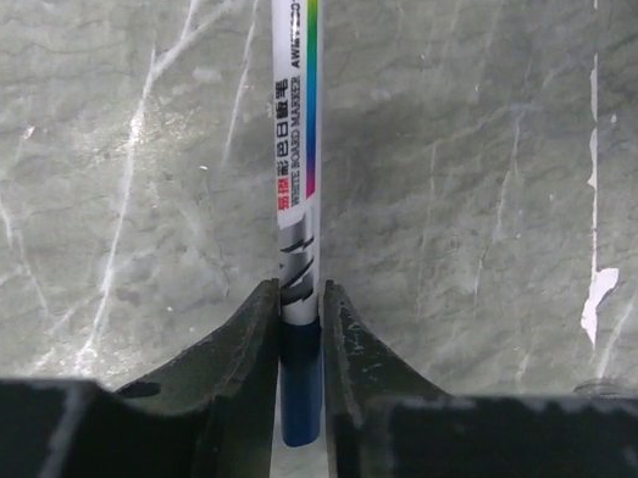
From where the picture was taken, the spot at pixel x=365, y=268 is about one hundred ninety-three millimetres away.
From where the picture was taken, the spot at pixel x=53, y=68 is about one hundred sixty-six millimetres away.
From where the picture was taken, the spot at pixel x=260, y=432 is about one hundred three millimetres away.
